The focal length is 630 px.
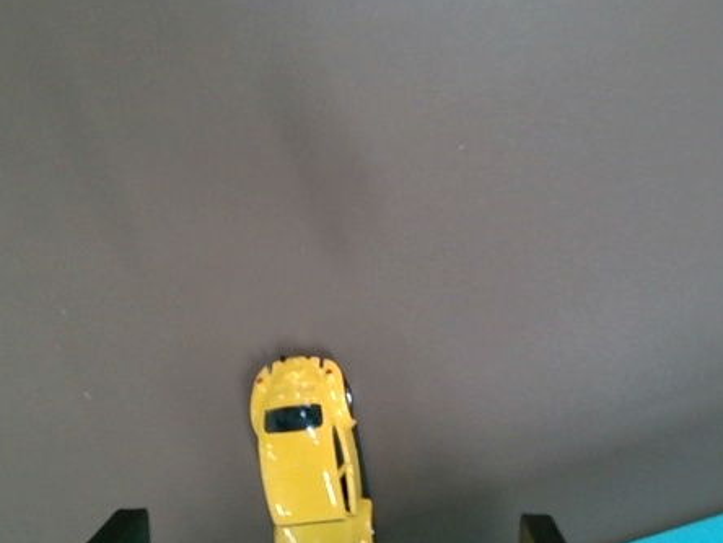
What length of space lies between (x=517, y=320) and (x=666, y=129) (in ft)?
0.347

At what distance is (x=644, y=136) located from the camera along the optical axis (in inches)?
10.78

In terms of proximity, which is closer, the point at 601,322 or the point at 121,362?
the point at 601,322

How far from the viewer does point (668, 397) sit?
0.288m

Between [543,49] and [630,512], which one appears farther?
[630,512]

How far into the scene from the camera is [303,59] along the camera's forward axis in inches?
11.12

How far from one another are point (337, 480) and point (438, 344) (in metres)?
0.077

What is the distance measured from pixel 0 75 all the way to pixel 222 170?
11.1 cm

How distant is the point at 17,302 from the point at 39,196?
0.054m

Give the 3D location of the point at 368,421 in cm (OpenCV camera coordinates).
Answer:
(0.4, 7.3, 30.4)

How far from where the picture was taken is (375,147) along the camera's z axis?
0.285 meters

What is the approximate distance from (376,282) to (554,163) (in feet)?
0.314

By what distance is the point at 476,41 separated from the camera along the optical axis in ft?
0.902

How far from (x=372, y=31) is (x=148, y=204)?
12.8cm

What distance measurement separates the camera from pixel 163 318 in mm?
305

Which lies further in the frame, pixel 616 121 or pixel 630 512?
pixel 630 512

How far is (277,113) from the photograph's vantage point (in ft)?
0.941

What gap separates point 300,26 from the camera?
281 millimetres

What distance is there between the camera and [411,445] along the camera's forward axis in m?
0.304

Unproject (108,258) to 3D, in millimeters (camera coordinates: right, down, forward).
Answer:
(-120, -6, 303)

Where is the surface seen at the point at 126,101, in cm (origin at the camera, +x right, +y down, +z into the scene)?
(-10.7, -7.7, 29.2)
